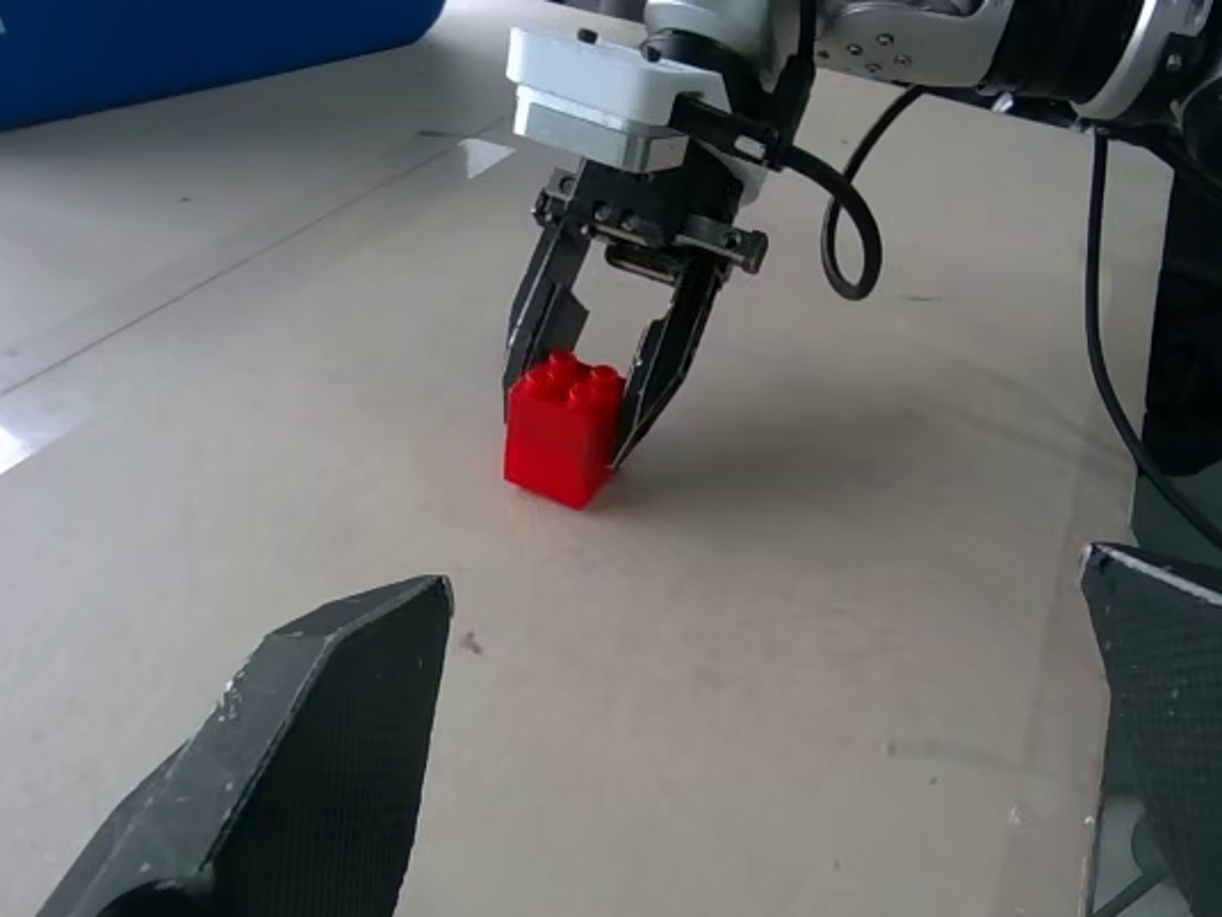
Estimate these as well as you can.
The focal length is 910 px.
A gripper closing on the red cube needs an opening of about 34mm.
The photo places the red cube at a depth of 281mm.
